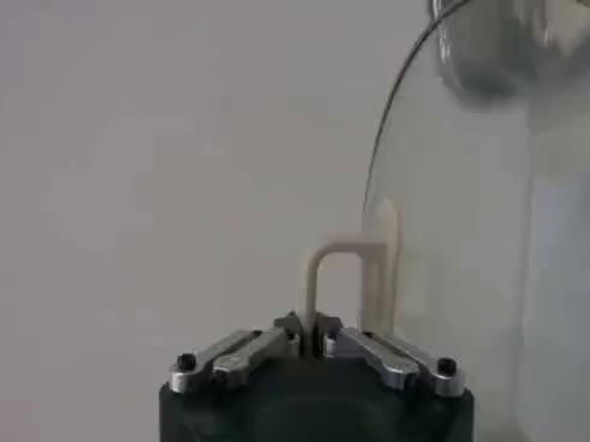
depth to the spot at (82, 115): 559mm.
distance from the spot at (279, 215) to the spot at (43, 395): 491mm.
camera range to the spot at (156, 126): 557mm.
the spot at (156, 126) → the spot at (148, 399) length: 429mm.
